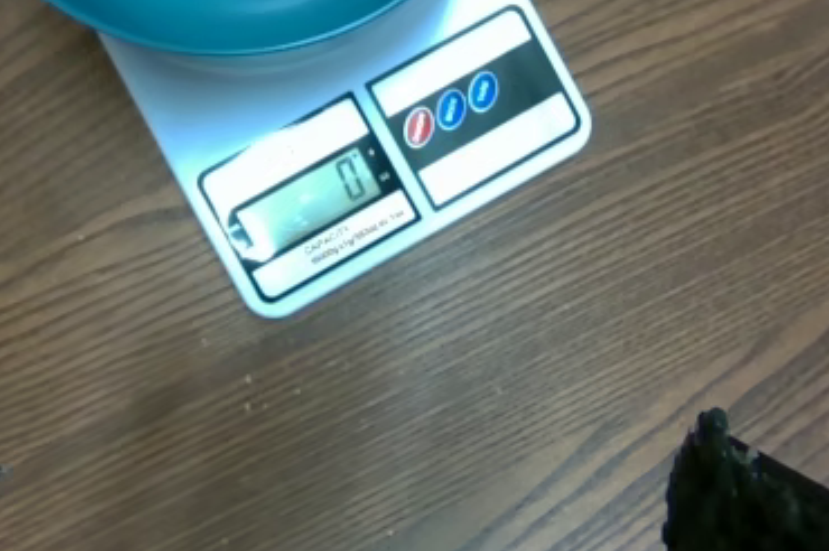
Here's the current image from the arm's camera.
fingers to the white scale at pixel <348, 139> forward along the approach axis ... 7.4 in
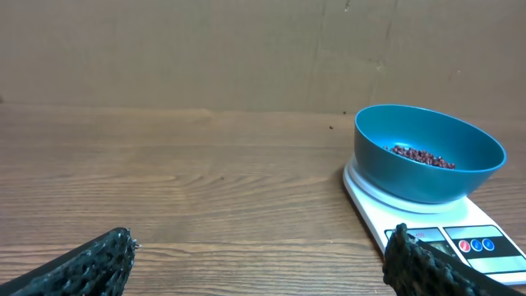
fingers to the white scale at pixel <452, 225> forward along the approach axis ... 6.5 in
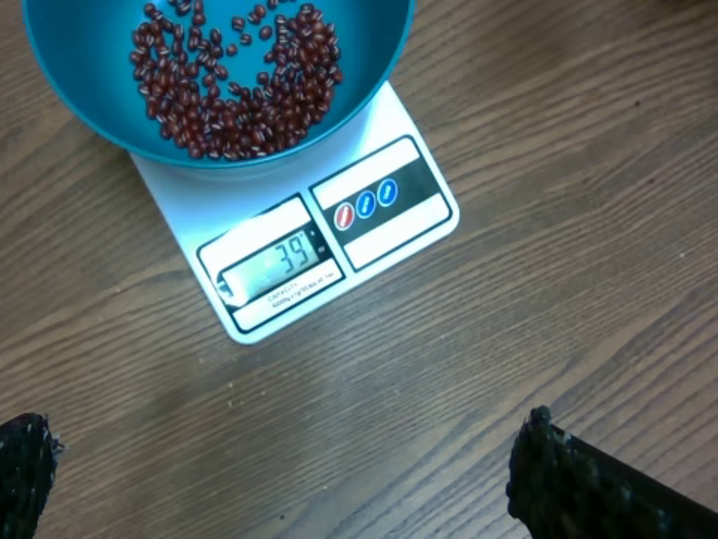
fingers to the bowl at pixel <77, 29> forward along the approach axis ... 7.4 in
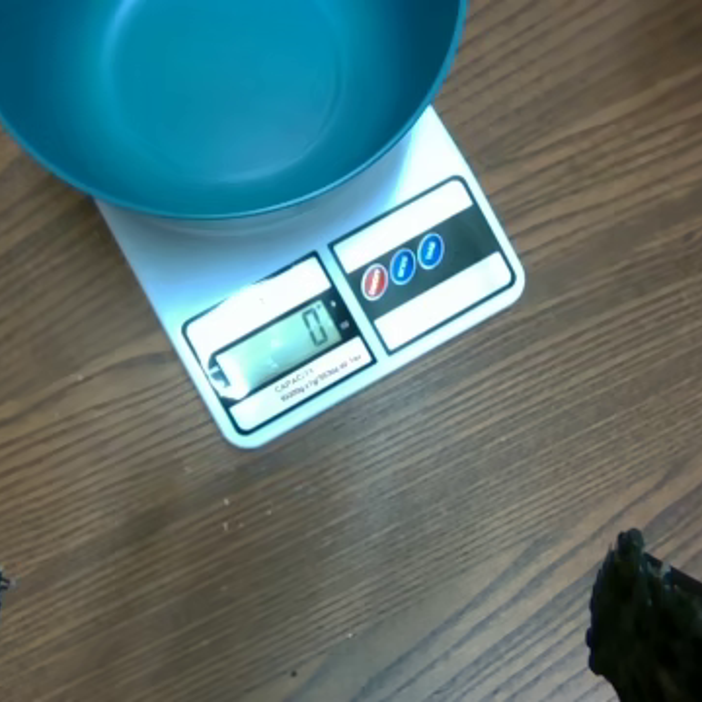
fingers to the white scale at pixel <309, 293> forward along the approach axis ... 7.4 in
